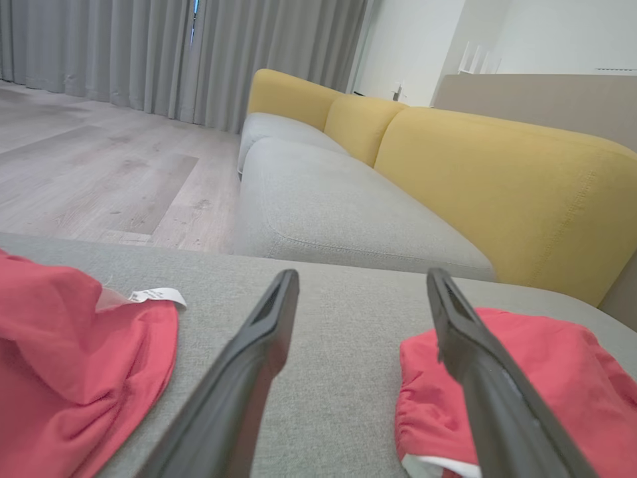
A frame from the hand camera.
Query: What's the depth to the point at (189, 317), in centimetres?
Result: Roughly 25.8 centimetres
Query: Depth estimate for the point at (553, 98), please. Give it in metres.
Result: Roughly 1.032 metres
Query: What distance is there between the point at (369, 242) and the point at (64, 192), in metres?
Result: Roughly 1.222 metres
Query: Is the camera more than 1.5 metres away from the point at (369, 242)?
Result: No
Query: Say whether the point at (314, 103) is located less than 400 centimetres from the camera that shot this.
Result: Yes
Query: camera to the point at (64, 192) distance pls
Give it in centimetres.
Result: Roughly 127.7 centimetres
